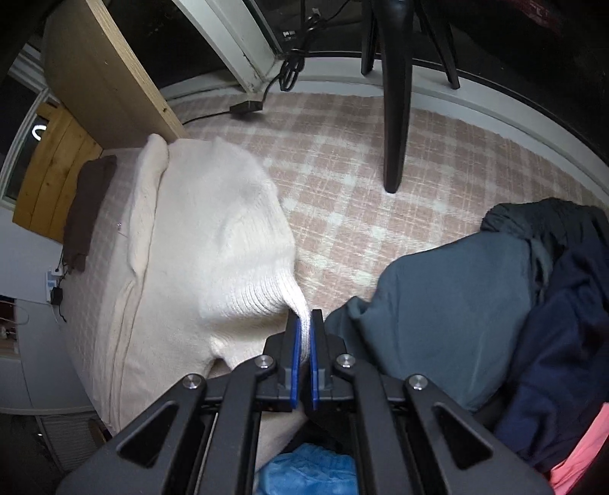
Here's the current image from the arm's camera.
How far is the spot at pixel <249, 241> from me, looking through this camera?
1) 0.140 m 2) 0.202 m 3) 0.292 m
2) 0.202 m
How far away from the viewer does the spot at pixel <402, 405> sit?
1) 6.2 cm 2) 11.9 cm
1) 6.2 cm
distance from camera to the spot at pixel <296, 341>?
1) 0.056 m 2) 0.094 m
2) 0.094 m
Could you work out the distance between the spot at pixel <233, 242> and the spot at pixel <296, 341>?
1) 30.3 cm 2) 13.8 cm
2) 13.8 cm
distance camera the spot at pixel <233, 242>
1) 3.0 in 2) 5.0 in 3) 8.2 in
3) 8.2 in
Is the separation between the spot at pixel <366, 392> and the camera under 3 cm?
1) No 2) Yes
1) No
